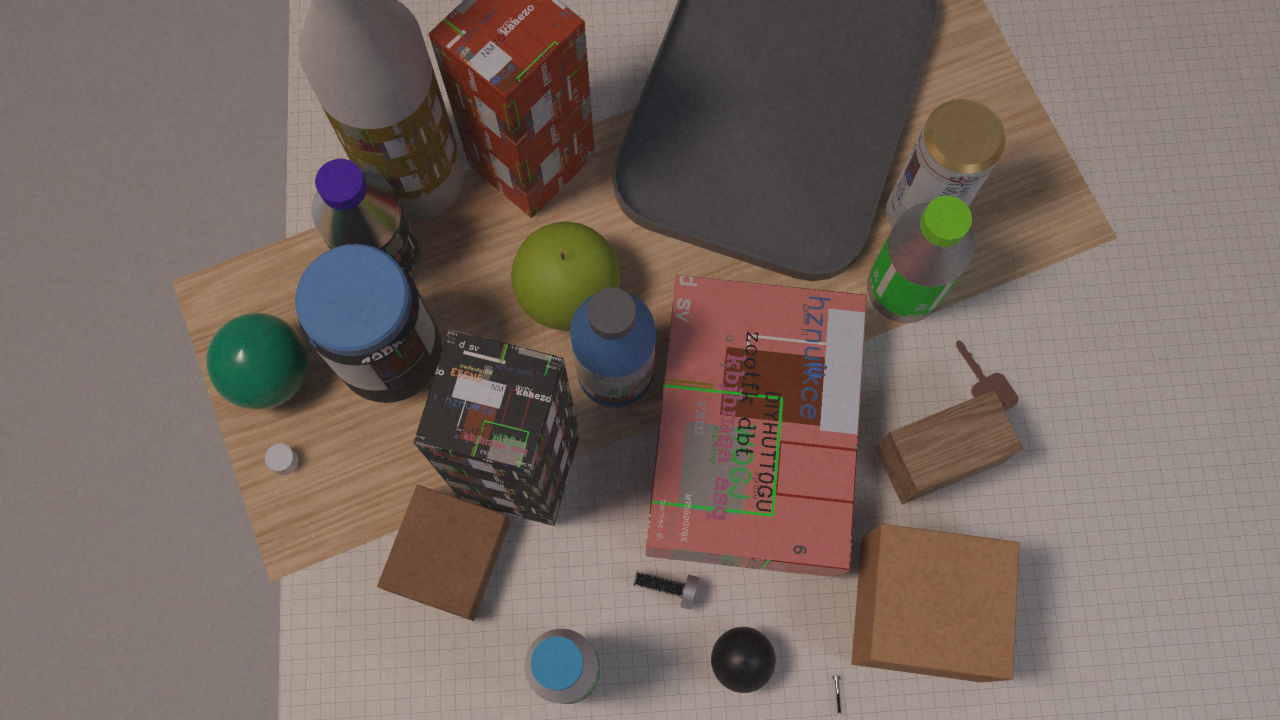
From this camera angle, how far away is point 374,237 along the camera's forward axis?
0.800 m

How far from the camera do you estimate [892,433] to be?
0.812m

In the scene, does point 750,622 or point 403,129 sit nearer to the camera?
point 403,129

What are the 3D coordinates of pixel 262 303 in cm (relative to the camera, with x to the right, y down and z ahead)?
(-27.8, -4.2, 89.3)

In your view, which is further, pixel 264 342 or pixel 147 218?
pixel 147 218

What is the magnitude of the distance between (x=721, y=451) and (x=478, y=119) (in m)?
0.274

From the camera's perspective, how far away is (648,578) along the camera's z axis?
82.3 centimetres

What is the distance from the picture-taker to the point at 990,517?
850 millimetres

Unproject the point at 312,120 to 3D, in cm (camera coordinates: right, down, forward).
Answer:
(-25.2, -18.4, 93.5)

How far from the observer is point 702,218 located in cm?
90.9

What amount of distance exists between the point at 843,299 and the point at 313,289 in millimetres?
355

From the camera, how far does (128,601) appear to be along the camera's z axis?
1738mm

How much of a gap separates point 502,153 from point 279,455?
0.857 feet

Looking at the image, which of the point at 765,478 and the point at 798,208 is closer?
the point at 765,478

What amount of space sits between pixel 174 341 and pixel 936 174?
1388mm

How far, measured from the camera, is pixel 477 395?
0.669 metres

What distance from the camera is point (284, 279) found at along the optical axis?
898 millimetres
